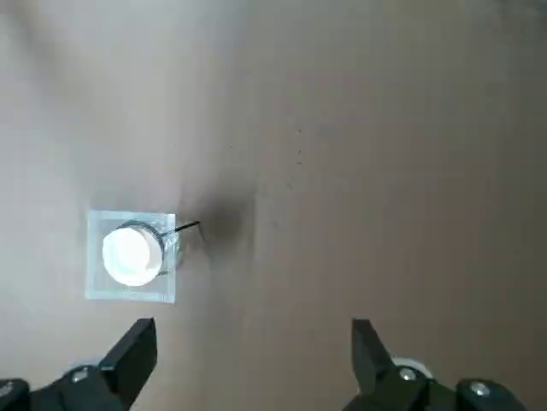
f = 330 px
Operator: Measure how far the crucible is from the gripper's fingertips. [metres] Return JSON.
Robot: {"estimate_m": 0.351}
